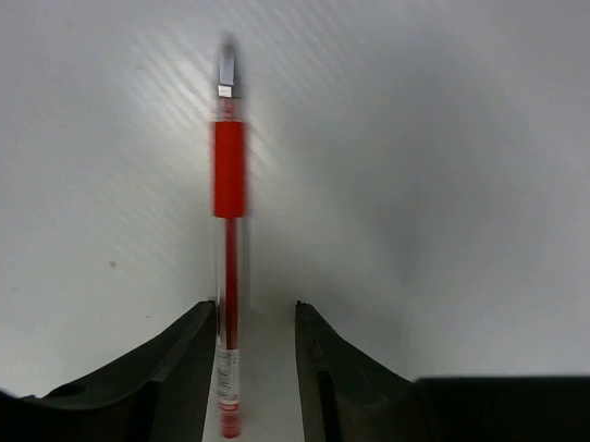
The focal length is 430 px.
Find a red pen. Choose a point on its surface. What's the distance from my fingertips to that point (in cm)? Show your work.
Where the fingertips would meet: pixel (252, 314), depth ≈ 14.9 cm
Red pen: pixel (230, 140), depth ≈ 13.1 cm
Ahead = object depth - fingertip depth = 13.1 - 14.9 = -1.8 cm
Right of the fingertips ≈ -0.6 cm
Down from the fingertips ≈ -5.6 cm
Straight-line distance = √(ahead² + right² + down²) = √((-1.8)² + (-0.6)² + (-5.6)²) = 5.9 cm
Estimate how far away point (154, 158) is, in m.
0.139
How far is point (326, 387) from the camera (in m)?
0.082
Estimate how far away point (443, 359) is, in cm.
15.2
